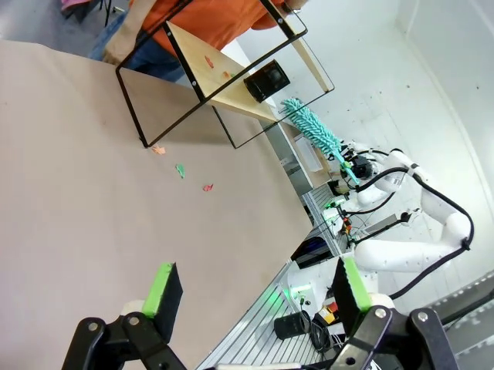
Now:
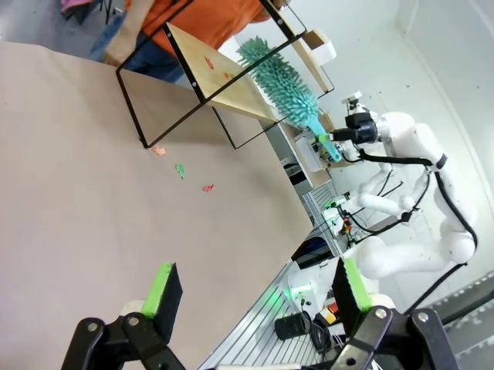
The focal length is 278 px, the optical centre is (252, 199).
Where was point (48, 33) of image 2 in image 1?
[47, 32]
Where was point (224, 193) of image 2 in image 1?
[223, 192]
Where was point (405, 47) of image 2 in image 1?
[405, 47]
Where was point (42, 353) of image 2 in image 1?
[42, 353]
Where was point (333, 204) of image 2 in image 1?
[333, 204]
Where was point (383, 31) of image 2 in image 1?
[383, 31]
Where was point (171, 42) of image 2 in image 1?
[171, 40]
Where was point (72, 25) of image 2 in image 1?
[71, 24]
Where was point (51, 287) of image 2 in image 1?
[50, 286]
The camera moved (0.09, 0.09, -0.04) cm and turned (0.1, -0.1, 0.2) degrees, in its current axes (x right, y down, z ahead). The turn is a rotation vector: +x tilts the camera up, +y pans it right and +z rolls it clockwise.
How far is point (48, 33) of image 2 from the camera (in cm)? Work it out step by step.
Same point in image 1: (47, 32)
Lens distortion: too large to triangulate
Depth by eye ≈ 146.2 cm
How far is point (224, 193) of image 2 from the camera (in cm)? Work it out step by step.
Same point in image 1: (223, 192)
Lens distortion: small
Corrected for the turn = (223, 192) rotated by (-0.1, 0.1, -0.2) degrees = (223, 193)
Parallax in x = 223 - 224 = -1 px, too small to triangulate
Depth by eye ≈ 68.5 cm
